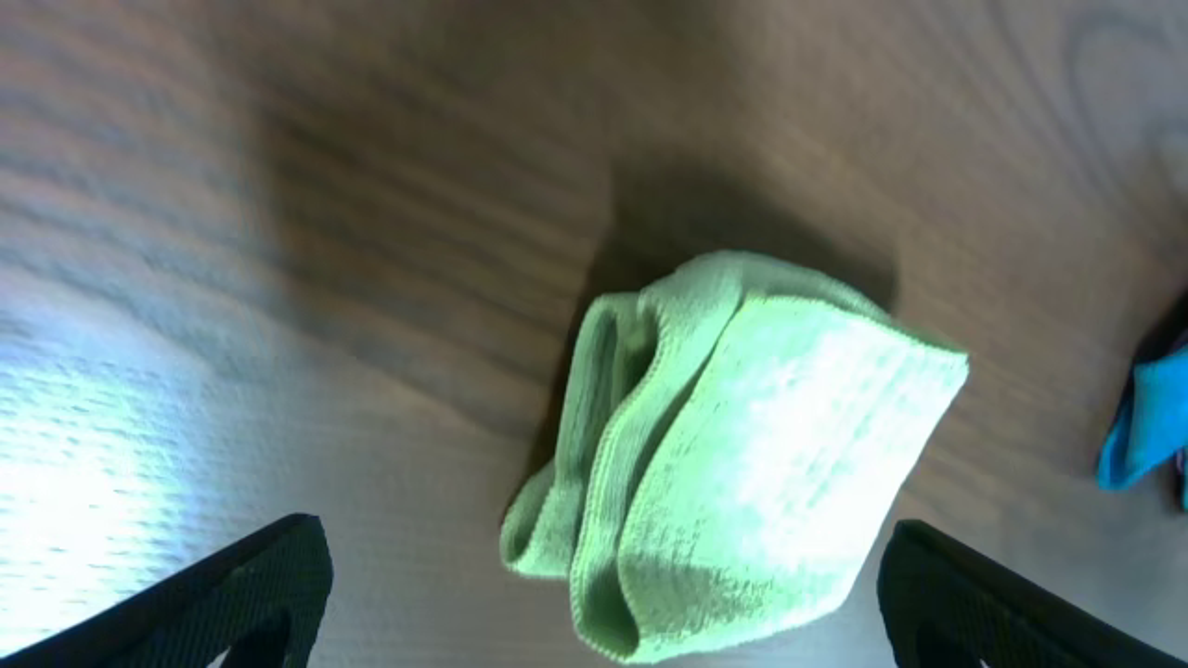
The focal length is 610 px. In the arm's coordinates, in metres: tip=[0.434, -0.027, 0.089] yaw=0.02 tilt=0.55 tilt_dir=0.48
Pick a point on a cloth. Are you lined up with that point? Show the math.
Cloth: at (756, 398)
Where the gripper would land: (434, 380)
Gap right in the picture ≈ 0.085 m
Gap up in the picture ≈ -0.005 m
Picture right, in the arm's axes = (cos(yaw), sin(yaw)) = (cos(0.02), sin(0.02)) = (1.000, 0.020)
Picture up, in the arm's axes = (-sin(yaw), cos(yaw)) = (-0.020, 1.000)
Move = gap right * picture right + gap up * picture up = 0.085 * (1.000, 0.020) + (-0.005) * (-0.020, 1.000) = (0.085, -0.003) m
Goal = tip + move = (0.434, -0.027) + (0.085, -0.003) = (0.519, -0.030) m
Length of the move = sqrt(0.085^2 + (-0.003)^2) = 0.085 m
Lined up (within 0.02 m)? 0.085 >= 0.02, so no
